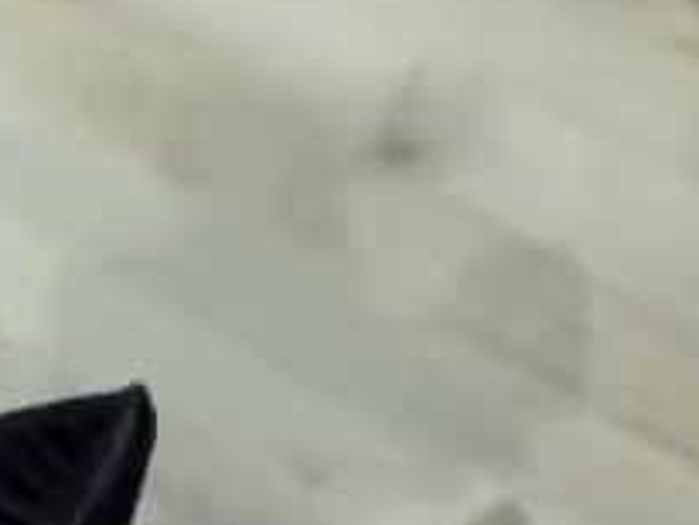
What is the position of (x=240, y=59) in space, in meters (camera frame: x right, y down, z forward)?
(-0.044, -0.083, 0.516)

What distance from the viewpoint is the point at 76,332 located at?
1.660ft

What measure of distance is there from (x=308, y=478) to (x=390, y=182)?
0.12m

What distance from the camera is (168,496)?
1.579 ft

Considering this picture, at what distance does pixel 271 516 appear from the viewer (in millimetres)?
469

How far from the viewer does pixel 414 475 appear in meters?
0.46

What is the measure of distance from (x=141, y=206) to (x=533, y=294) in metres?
0.16

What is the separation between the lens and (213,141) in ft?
1.68

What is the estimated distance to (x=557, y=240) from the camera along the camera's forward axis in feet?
1.53

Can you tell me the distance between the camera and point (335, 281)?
0.48 meters

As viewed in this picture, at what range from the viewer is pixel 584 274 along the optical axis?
0.46m

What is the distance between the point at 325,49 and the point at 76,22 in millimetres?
111

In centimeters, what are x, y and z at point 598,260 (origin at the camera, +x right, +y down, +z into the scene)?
(9.3, -0.1, 46.1)

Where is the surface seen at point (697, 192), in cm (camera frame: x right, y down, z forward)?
(12.9, -2.6, 45.8)

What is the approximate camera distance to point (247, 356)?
0.49m
